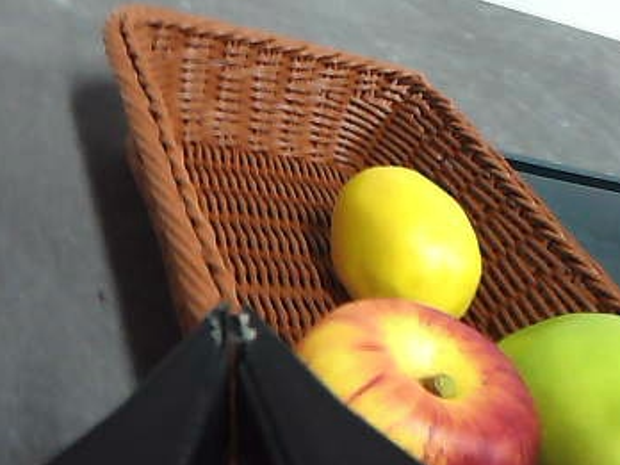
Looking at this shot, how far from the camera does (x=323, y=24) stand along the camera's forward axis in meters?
0.653

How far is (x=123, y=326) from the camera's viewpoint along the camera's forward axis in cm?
29.7

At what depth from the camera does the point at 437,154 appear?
427 mm

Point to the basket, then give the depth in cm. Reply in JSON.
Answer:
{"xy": [239, 143], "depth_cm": 41.8}

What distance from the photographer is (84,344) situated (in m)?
0.282

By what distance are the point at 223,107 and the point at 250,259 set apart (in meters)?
0.098

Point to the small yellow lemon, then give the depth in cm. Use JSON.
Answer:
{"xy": [405, 239], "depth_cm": 32.0}

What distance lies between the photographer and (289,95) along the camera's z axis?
42.4 cm

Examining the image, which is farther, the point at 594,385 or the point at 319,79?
the point at 319,79

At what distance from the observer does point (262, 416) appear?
0.317 feet

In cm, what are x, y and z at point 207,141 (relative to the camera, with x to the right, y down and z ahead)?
(-5.2, -4.6, 40.7)

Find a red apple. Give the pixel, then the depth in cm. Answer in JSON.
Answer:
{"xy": [424, 387], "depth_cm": 23.0}

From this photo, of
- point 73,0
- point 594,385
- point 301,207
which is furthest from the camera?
point 73,0

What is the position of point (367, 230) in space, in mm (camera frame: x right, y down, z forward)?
(23, -1, 329)

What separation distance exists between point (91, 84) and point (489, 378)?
0.275 metres

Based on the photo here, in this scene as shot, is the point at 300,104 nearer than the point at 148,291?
No

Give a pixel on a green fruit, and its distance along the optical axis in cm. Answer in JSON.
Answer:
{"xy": [613, 405], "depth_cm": 25.2}

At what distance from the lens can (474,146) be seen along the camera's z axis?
1.360ft

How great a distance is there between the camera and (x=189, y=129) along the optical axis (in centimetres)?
40.1

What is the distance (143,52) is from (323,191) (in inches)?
4.99

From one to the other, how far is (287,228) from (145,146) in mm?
109
